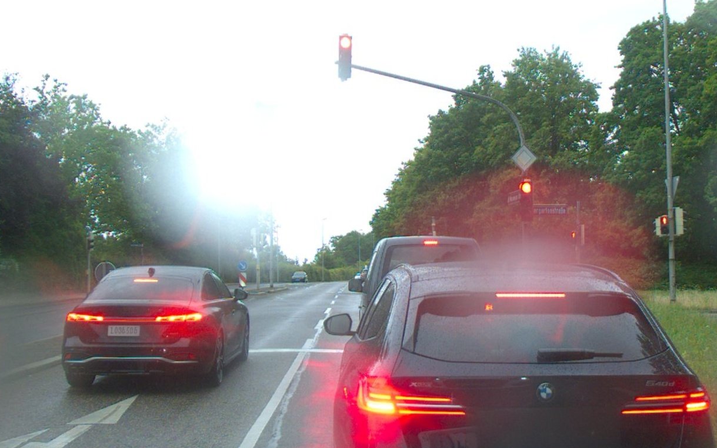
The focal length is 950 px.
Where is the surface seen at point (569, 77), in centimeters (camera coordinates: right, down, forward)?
(1346, -894, 6040)

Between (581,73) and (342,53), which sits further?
(581,73)

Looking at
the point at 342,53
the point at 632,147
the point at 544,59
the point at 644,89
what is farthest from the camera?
the point at 544,59

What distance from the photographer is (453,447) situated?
4076 millimetres

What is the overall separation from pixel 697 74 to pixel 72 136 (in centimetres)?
4754

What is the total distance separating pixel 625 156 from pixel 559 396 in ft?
153

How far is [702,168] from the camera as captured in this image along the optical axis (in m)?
51.3

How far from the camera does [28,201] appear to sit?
4080cm

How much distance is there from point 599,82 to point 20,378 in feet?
181

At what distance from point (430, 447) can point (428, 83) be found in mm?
16284

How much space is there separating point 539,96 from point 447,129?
8.51 meters

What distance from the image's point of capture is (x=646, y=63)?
49589 mm

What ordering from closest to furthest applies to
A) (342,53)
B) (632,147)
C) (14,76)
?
(342,53)
(14,76)
(632,147)

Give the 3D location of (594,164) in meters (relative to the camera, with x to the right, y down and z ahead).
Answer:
(14.34, -3.46, 57.35)

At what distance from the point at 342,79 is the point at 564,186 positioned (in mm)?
40638

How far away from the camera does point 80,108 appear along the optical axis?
242 ft

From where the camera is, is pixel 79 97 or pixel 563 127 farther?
pixel 79 97

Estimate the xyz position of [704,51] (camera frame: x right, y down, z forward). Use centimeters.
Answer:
(1765, -841, 4805)

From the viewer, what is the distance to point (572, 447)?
407 centimetres

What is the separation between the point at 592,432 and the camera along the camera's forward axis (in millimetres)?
4068

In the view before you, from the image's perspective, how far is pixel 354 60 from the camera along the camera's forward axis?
19412mm

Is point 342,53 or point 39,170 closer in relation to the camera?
point 342,53

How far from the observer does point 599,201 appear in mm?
52875
